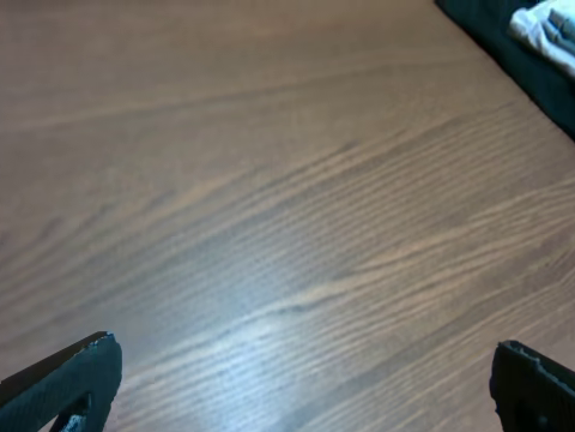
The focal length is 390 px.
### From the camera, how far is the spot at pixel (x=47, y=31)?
38 centimeters

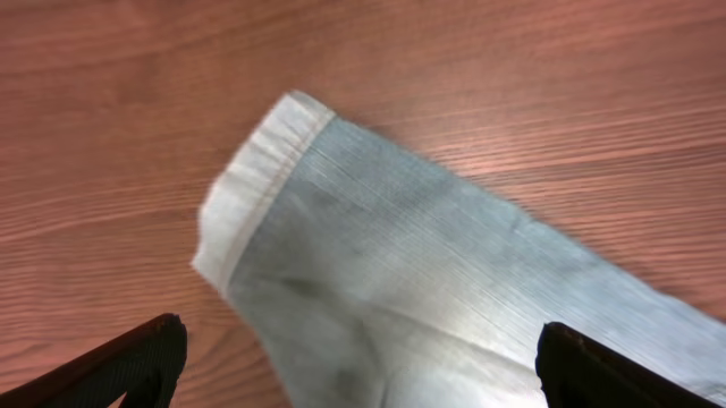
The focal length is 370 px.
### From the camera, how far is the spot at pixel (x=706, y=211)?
24 centimeters

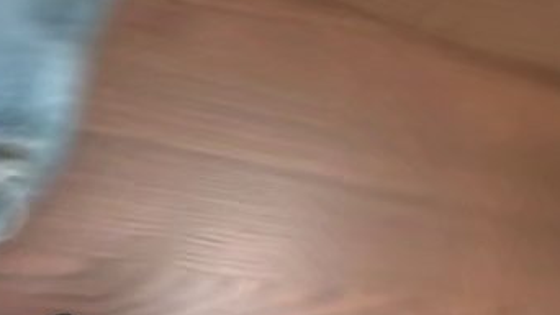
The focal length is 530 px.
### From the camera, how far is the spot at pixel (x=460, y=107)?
51 centimeters

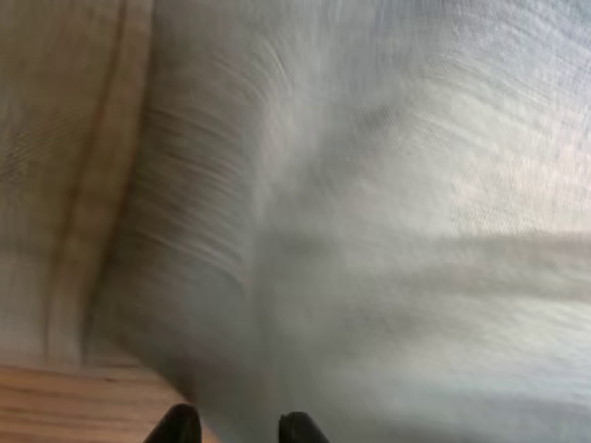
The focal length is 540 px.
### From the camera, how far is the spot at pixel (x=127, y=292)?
18 centimeters

